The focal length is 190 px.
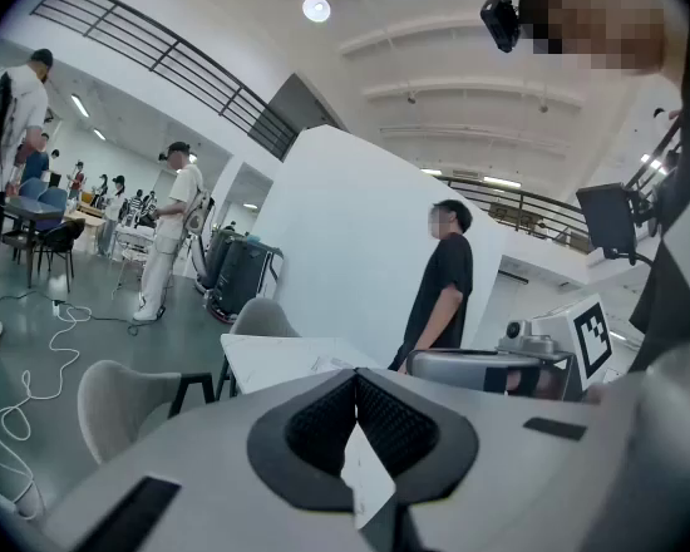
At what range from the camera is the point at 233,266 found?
2084 millimetres

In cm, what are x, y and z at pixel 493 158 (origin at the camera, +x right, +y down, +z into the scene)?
(391.3, -310.3, 371.4)

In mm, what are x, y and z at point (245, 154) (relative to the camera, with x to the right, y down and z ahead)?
(-1814, -2179, 2857)

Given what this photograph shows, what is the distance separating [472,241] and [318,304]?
1.74 metres

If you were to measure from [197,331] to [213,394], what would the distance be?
1471 mm

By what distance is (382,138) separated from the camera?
510.9cm

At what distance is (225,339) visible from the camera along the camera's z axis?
605 millimetres

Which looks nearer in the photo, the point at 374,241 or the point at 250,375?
the point at 250,375

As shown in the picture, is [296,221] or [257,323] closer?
[257,323]

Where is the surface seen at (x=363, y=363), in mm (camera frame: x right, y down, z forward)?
(89, 437, 898)

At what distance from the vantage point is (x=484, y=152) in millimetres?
3712

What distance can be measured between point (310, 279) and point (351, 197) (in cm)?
114.2

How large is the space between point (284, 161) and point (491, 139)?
482.9 cm

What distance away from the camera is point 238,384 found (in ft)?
1.47

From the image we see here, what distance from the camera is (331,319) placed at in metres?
2.07

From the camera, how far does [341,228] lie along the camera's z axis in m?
2.22

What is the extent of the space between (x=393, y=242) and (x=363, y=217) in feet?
1.64

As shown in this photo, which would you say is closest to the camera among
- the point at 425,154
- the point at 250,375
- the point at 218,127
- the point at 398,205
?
the point at 250,375

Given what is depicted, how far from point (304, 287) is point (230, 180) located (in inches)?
95.31

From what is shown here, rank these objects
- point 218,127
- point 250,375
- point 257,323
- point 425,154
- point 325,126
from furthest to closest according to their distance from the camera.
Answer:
point 425,154, point 325,126, point 218,127, point 257,323, point 250,375

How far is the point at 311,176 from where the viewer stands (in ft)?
9.06

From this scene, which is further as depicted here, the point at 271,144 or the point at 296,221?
the point at 271,144

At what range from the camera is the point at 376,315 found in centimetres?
180.1
